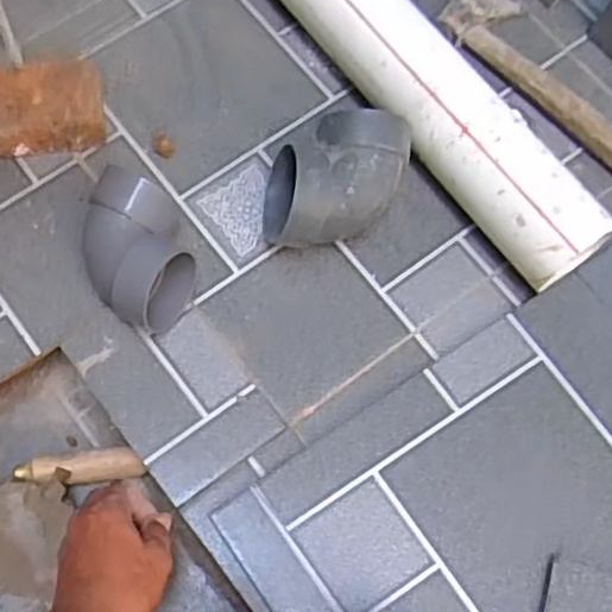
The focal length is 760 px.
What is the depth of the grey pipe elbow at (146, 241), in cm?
70.1
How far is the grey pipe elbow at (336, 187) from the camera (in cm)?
71.4
